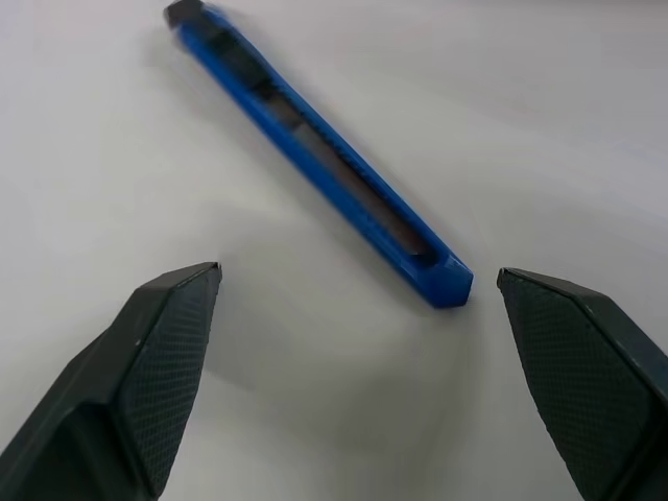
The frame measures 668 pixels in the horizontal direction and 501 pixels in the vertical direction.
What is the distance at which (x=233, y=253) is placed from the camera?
116mm

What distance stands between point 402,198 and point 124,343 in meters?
0.09

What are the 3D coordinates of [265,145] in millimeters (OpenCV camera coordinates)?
(-21, -33, 128)

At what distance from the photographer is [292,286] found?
0.373 feet

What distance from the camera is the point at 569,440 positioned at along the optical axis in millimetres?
73

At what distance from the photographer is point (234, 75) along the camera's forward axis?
0.13 metres

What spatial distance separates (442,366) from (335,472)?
3.7cm

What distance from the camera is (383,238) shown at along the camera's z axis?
0.370 ft

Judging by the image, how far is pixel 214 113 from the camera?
0.13 m

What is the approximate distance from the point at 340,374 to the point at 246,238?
4.6 cm

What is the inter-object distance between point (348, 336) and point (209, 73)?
9.9 cm

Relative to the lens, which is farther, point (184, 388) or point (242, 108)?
point (242, 108)

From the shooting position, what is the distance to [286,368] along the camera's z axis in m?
0.10

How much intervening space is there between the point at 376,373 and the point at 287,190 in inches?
2.31

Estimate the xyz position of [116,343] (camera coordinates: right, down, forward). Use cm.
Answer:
(-3.3, 1.5, 6.2)

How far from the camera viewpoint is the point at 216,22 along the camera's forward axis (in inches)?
5.16

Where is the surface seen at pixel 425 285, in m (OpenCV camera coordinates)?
(0.025, 0.010, 0.110)

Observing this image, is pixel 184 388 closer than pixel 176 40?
Yes

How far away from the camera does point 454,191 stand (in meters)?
0.12

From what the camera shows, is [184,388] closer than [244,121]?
Yes
